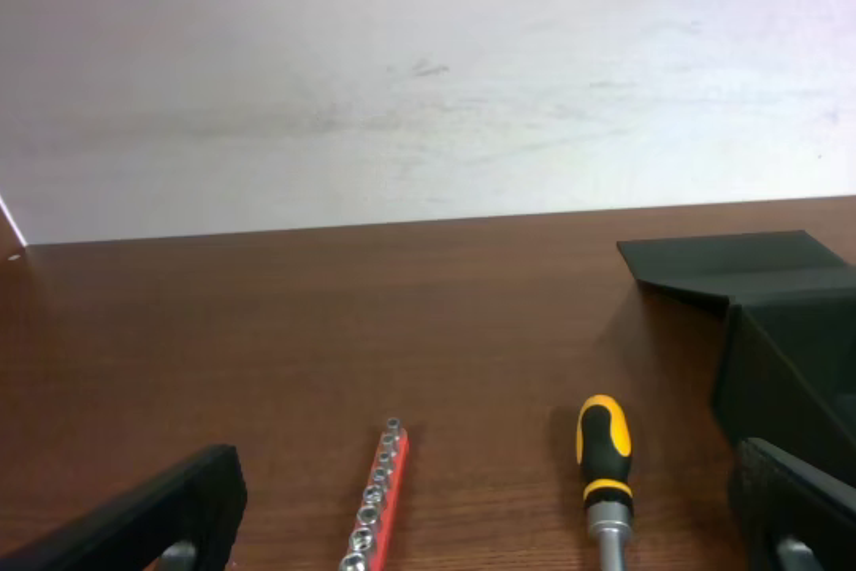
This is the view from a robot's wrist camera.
sideways offset of the socket strip from fingertips (centimeters; count right as positive)	-5
the screwdriver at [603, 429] left-right offset from the gripper axis (centimeters; use signs: + is right)	6
camera depth of the screwdriver (centimeters)	29
gripper approach distance the socket strip (centimeters)	10
Own-frame vertical TCP shift toward the socket strip	down
